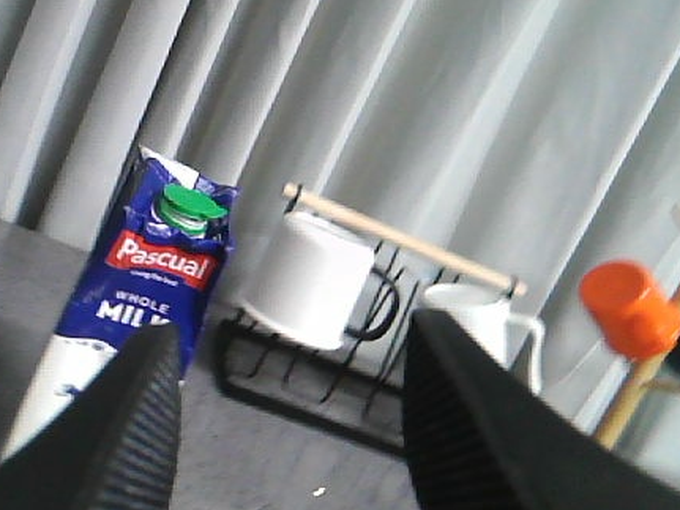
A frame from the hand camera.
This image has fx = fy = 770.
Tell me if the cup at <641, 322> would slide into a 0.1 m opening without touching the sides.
Yes.
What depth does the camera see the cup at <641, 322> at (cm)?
Approximately 71.8 cm.
